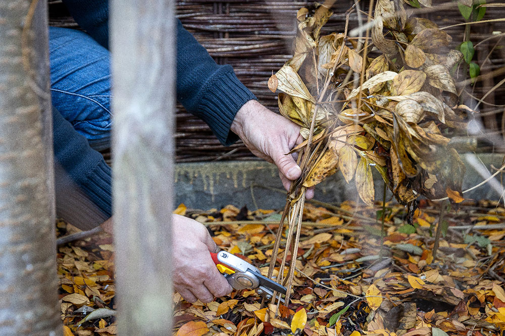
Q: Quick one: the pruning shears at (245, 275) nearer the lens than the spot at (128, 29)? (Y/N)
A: N
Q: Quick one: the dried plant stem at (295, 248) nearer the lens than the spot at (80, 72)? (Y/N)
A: Y
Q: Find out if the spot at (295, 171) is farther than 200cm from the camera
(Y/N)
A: N
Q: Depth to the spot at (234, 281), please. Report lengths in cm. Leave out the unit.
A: 109.9
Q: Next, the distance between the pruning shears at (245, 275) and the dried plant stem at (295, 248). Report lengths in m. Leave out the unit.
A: 0.090
